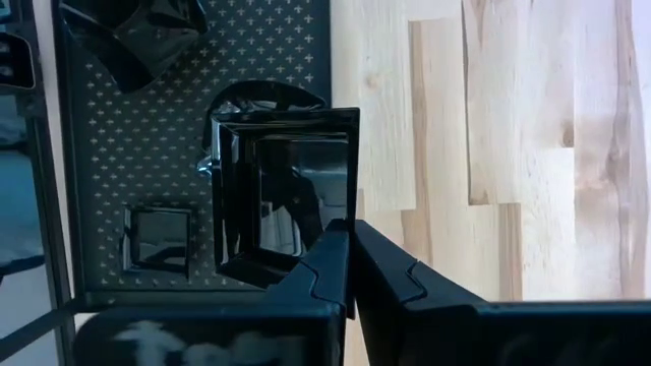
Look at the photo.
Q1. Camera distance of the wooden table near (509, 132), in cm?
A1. 27.3 centimeters

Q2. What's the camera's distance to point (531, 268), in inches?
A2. 11.0 inches

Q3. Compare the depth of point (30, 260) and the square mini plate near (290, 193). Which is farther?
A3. Point (30, 260)

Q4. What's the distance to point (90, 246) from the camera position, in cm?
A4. 29.8 centimeters

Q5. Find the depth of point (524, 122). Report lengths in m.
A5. 0.272 meters

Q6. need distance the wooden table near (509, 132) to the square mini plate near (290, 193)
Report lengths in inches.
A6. 8.8 inches

